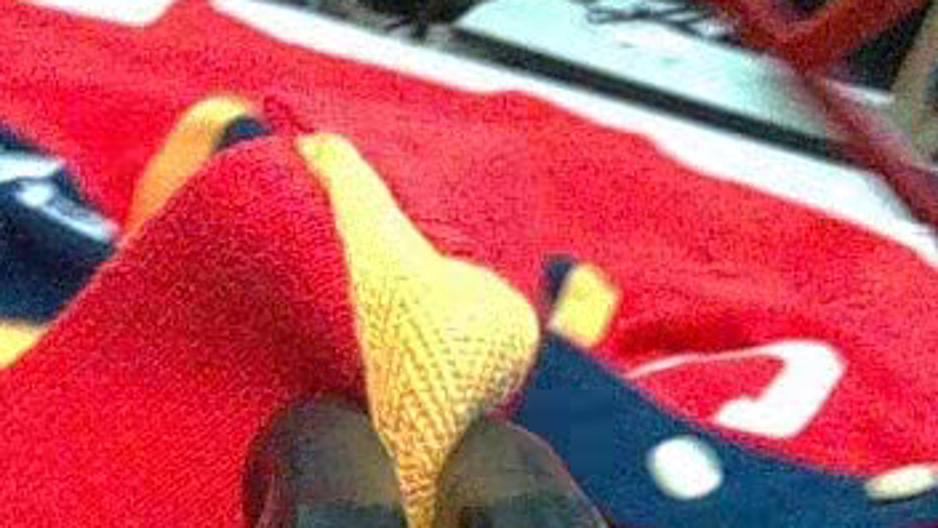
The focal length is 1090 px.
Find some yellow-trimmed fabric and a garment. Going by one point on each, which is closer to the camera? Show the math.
Yellow-trimmed fabric: pixel (449, 334), depth ≈ 9.2 cm
Garment: pixel (97, 380), depth ≈ 11.9 cm
Comparison: 9.2 < 11.9
Closer to the camera: yellow-trimmed fabric
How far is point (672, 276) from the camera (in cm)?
41.4
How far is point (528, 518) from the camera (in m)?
0.075
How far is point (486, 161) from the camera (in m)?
0.128
